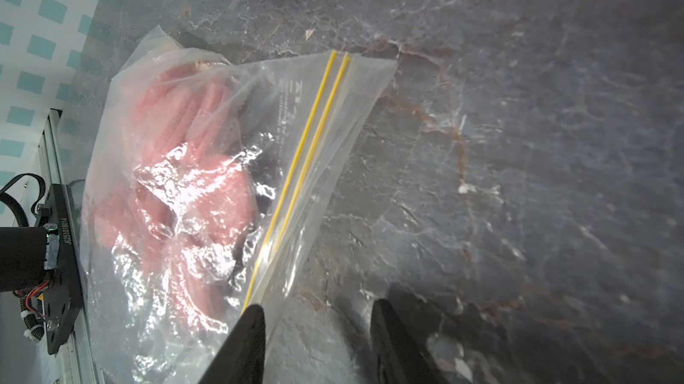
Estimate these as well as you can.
How far is the ziploc bag at (223, 147) laterally from where the fingertips are?
Answer:
left by 0.043 metres
How much more must the gripper move forward for its fingers to be level with the ziploc bag at (223, 147)?
Answer:
0.059 metres
